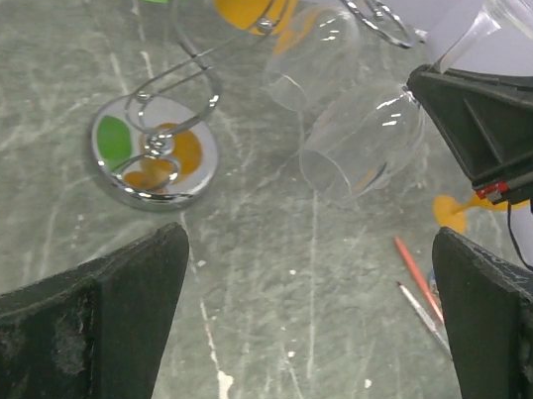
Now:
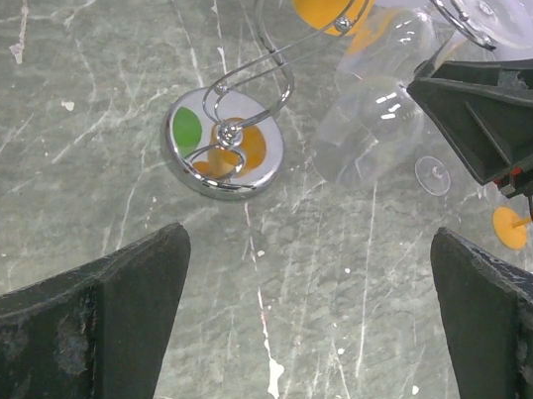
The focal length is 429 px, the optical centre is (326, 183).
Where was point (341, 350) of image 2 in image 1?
[291, 353]
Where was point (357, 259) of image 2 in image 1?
[302, 260]
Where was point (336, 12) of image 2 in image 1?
[256, 13]
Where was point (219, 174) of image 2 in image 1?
[153, 184]
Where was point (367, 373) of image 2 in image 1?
[319, 373]
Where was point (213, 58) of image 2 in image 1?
[137, 63]
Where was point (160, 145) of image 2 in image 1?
[84, 158]
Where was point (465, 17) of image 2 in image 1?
[379, 17]
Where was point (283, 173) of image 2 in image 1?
[220, 179]
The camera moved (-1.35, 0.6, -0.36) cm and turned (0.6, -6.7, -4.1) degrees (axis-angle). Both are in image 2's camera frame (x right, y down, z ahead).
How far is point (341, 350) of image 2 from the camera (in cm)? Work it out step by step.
Same point in image 1: (291, 353)
Lens distortion: small
With the camera's turn undone = (291, 353) rotated by (-0.6, 6.7, 4.1) degrees = (329, 356)
Parallax in x = 329 - 341 = -12 px
Pixels from centre = 329 - 326 = 3 px
Depth = (focal length * move right - pixels from centre * move ahead) / parallax = (429 * (-1.35) - 3 * (-0.36)) / (-12) = (-579.15 - (-1.08)) / (-12) = -578.07 / (-12) = 48.2 cm
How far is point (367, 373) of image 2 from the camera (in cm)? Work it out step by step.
Same point in image 1: (319, 373)
Lens distortion: small
With the camera's turn undone = (319, 373) rotated by (-0.6, 6.7, 4.1) degrees = (355, 380)
Parallax in x = 355 - 367 = -12 px
Pixels from centre = 355 - 326 = 29 px
Depth = (focal length * move right - pixels from centre * move ahead) / parallax = (429 * (-1.35) - 29 * (-0.36)) / (-12) = (-579.15 - (-10.44)) / (-12) = -568.71 / (-12) = 47.4 cm
